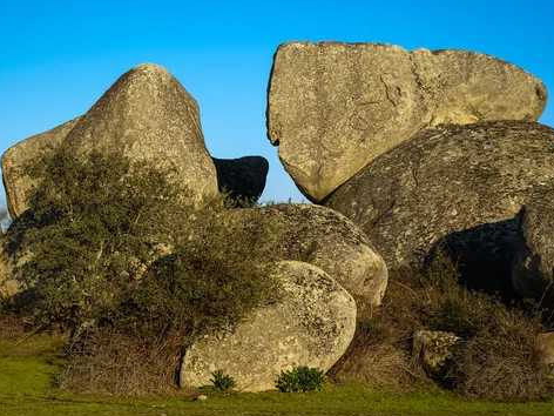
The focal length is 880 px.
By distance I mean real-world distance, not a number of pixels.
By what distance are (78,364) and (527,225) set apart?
29.5 ft

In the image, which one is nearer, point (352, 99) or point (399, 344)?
point (399, 344)

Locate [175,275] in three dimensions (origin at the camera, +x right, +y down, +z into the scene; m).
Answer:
(-1.85, 1.23, 16.08)

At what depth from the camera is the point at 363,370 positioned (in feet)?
55.0

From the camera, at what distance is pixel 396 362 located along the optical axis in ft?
55.8

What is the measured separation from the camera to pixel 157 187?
18621 millimetres

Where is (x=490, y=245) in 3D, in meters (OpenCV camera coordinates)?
(5.29, 0.92, 22.10)

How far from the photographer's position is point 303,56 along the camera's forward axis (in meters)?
26.7

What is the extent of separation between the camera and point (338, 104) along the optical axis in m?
26.8

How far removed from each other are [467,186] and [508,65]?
712cm

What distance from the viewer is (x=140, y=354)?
16036 millimetres

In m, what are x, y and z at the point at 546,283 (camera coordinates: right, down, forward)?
(5.16, 1.45, 17.07)

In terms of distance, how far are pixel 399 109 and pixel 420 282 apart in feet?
25.5

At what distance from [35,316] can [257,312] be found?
6.72 meters

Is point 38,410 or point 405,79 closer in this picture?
point 38,410

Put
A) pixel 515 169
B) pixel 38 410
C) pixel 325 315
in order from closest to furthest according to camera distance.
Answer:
pixel 38 410
pixel 325 315
pixel 515 169

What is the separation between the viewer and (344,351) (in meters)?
16.9

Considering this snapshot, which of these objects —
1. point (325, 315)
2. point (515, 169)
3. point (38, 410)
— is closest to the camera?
point (38, 410)

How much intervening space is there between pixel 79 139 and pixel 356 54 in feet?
30.8

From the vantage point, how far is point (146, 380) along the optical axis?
15615mm

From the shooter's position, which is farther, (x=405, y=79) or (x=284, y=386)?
(x=405, y=79)

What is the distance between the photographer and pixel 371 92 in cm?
2702

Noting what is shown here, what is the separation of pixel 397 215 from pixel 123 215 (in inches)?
346
